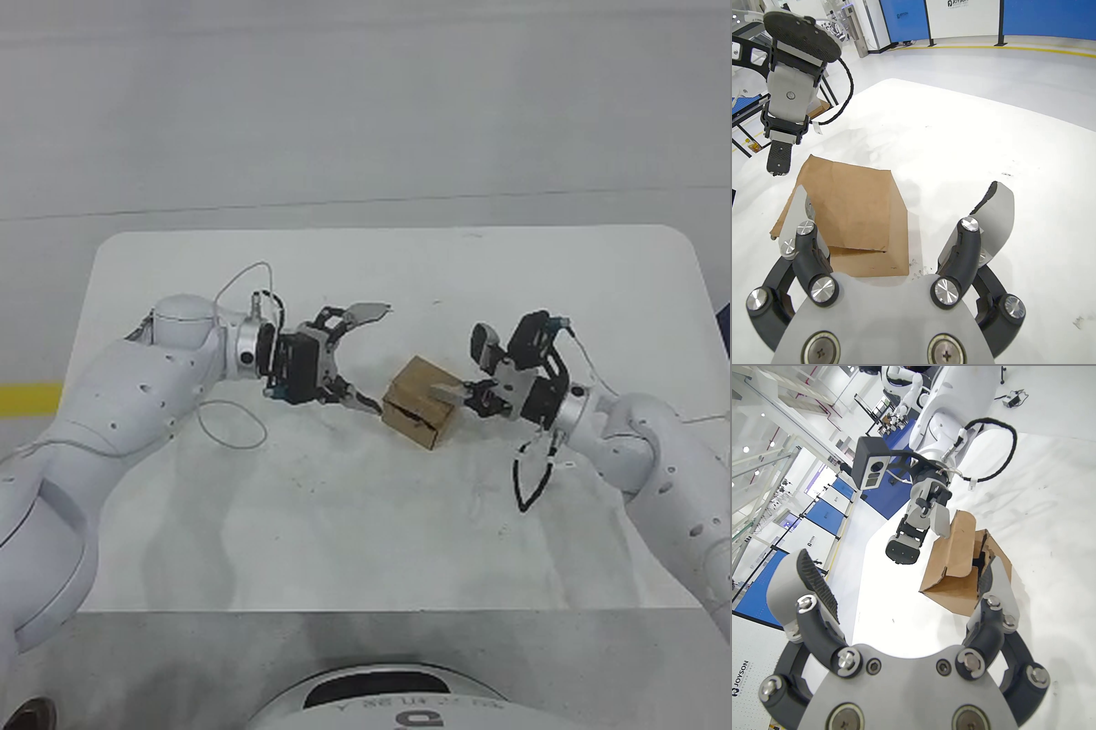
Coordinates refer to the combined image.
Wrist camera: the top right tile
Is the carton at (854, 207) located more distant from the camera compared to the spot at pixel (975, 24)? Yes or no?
no

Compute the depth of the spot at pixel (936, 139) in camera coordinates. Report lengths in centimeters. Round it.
approx. 31 centimeters

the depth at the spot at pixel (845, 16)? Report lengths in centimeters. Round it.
approx. 297 centimeters

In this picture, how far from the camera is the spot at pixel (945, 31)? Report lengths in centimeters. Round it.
approx. 256 centimeters

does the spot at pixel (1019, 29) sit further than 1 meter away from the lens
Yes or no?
yes

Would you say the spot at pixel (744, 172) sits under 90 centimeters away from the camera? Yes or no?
yes

